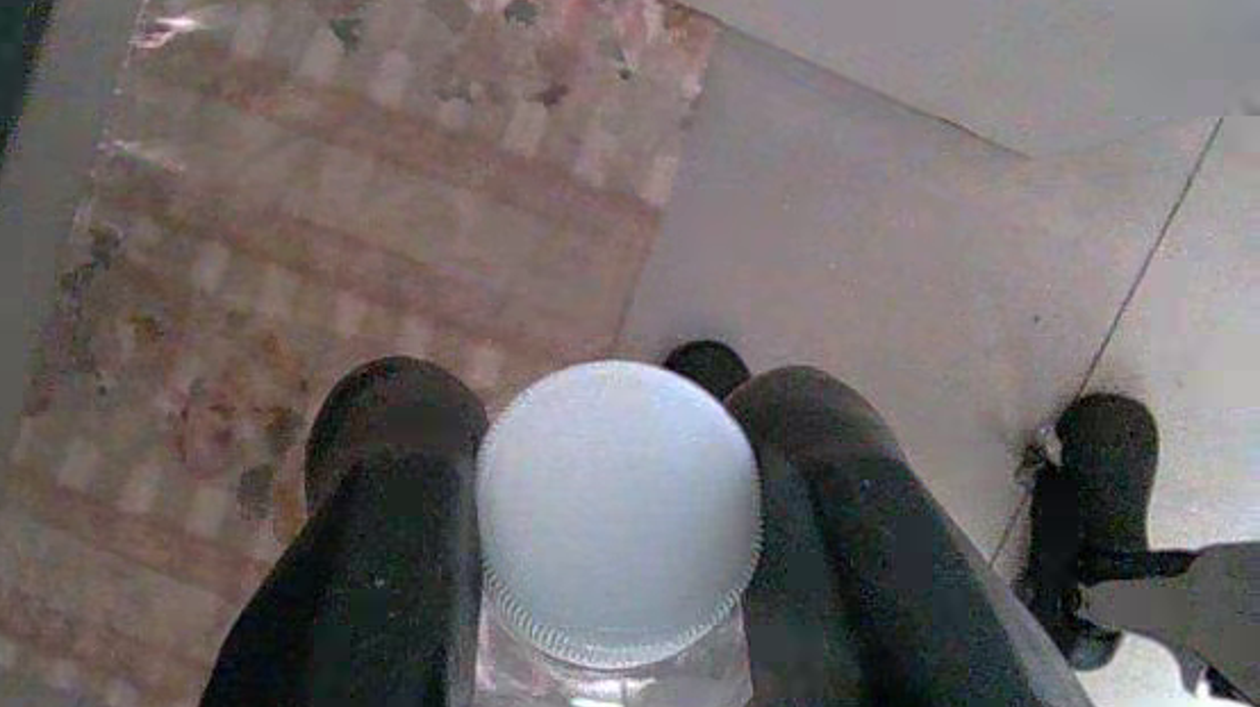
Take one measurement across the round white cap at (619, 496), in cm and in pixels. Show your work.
Physical size ≈ 2.8 cm
Edge pixels: (619, 362), (619, 667)
Size in the image = 667 − 362 = 305 px
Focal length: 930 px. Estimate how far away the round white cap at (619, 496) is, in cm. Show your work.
Distance from the camera = focal length × physical size / size in the image = 930 × 2.8 / 305 = 8.5 cm
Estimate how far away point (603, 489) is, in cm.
8.4
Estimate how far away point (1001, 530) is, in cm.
64.9
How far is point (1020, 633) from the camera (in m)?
0.062
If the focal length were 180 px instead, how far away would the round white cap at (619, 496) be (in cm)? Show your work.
Distance from the camera = focal length × physical size / size in the image = 180 × 2.8 / 305 = 1.7 cm
